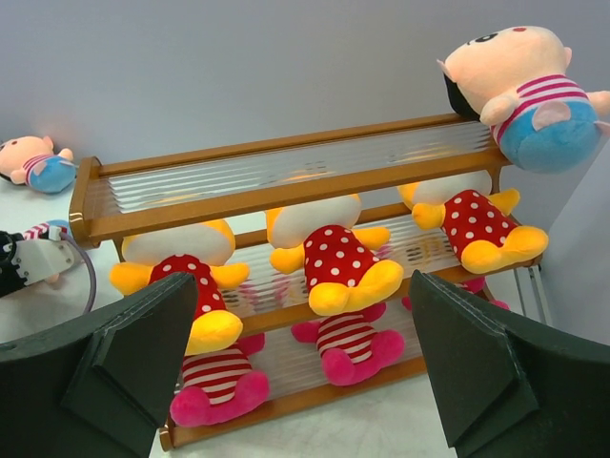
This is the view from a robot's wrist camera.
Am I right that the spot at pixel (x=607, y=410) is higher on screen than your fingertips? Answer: No.
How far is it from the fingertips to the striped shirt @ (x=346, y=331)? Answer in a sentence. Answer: From the end effector fingertips to the striped shirt @ (x=346, y=331) it is 0.338m.
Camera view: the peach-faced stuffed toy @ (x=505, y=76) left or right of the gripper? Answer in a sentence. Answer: Relative to my fingers, the peach-faced stuffed toy @ (x=505, y=76) is on my right.
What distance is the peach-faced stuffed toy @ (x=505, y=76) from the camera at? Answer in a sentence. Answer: The picture puts the peach-faced stuffed toy @ (x=505, y=76) at a depth of 0.351m.
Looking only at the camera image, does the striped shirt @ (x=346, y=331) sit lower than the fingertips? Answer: Yes.
